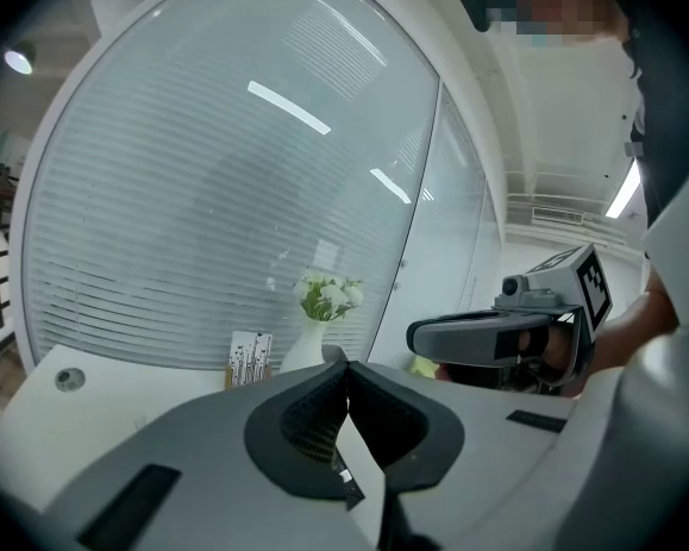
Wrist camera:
the point at (474,295) to the point at (277,230) depth separation (centimeters)	129.3
camera range to the point at (492,283) (centimeters)	246.4
depth separation the point at (383,371) to the point at (327,145) (centimeters)	33.3
the point at (212,261) camera depth (centimeters)	32.8
distance from camera to the point at (503,274) (centimeters)	259.1
